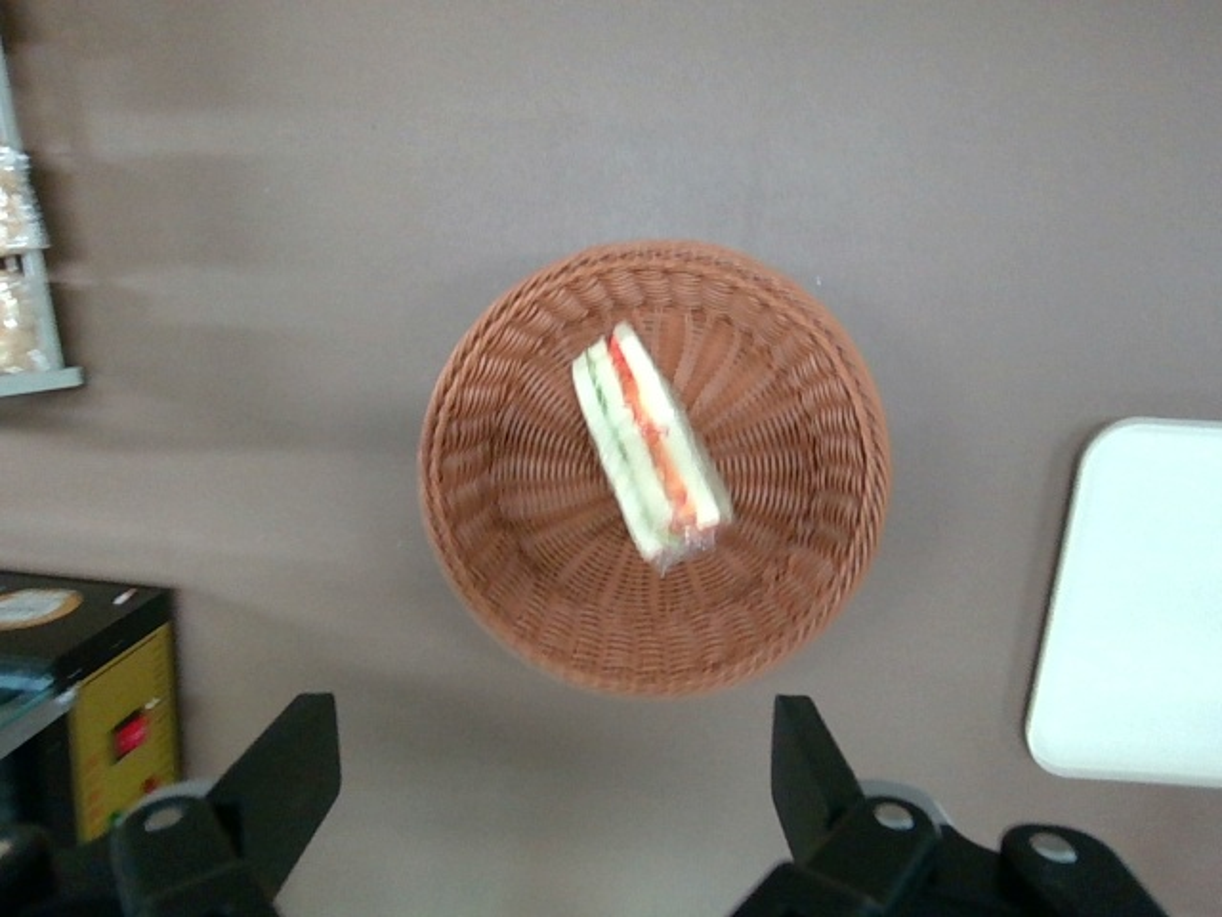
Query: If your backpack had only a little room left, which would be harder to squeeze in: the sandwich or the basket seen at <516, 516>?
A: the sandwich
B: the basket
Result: B: the basket
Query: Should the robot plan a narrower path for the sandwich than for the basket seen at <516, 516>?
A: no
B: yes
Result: B: yes
